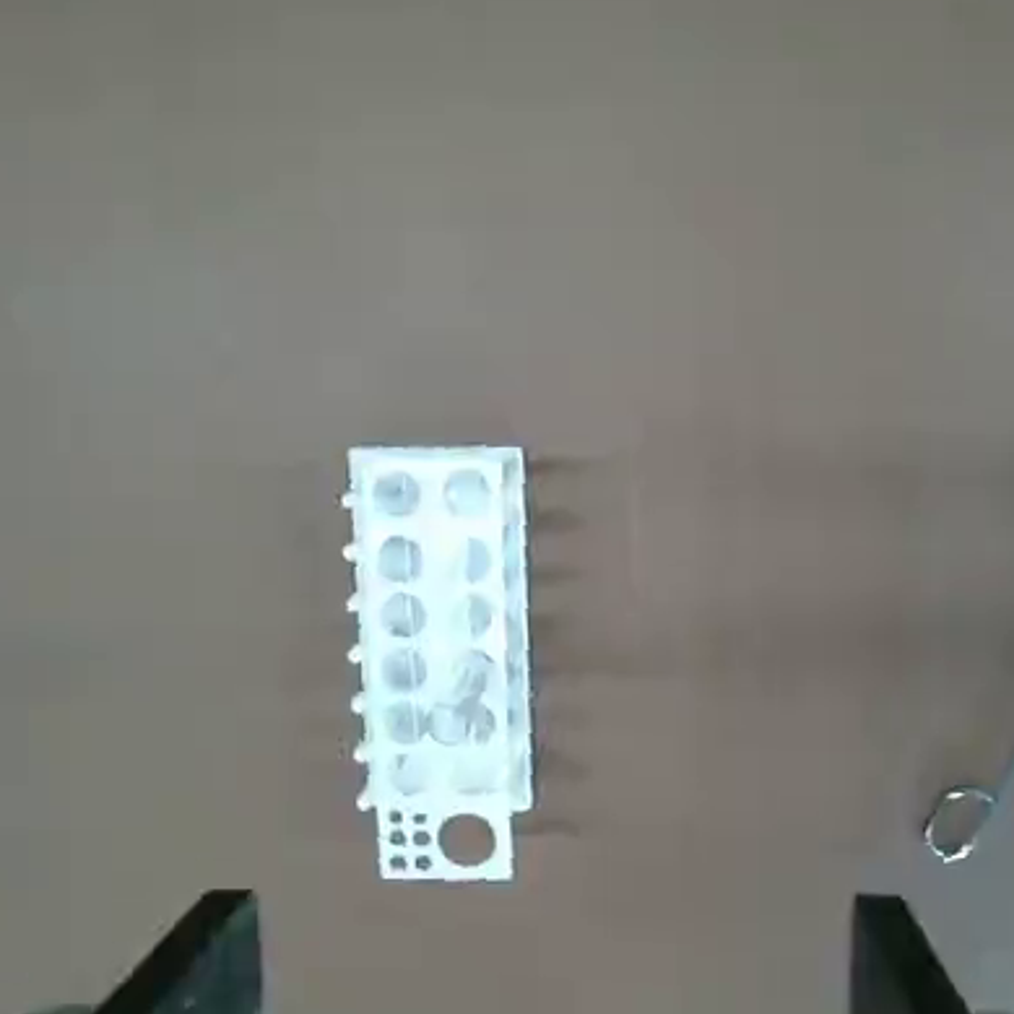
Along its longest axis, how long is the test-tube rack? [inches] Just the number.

8.9

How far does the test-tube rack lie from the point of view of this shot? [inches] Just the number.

20.0

